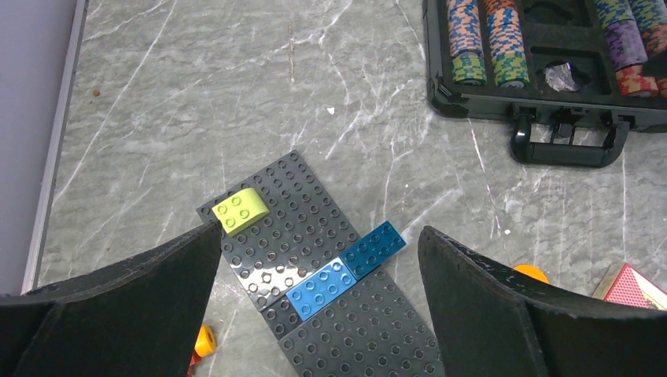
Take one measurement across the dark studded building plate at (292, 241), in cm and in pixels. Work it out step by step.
Physical size ≈ 12.6 cm
Edge pixels: (227, 261), (328, 194)
Size in pixels = sqrt((328 - 227)^2 + (261 - 194)^2) = 121 px
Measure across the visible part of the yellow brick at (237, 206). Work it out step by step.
Physical size ≈ 3.5 cm
Edge pixels: (231, 196), (249, 225)
Size in pixels = sqrt((249 - 231)^2 + (225 - 196)^2) = 34 px
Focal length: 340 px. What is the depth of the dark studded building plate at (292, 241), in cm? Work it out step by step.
Distance from the camera = focal length * physical size / size in pixels = 340 * 12.6 / 121 = 35.4 cm
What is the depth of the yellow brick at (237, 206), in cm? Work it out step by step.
Distance from the camera = focal length * physical size / size in pixels = 340 * 3.5 / 34 = 35.0 cm
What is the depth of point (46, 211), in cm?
37.4
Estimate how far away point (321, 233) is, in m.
0.362
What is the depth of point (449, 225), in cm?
39.3
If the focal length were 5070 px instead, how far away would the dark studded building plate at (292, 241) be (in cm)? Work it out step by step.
Distance from the camera = focal length * physical size / size in pixels = 5070 * 12.6 / 121 = 528.0 cm
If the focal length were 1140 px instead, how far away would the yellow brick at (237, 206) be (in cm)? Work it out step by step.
Distance from the camera = focal length * physical size / size in pixels = 1140 * 3.5 / 34 = 117.4 cm
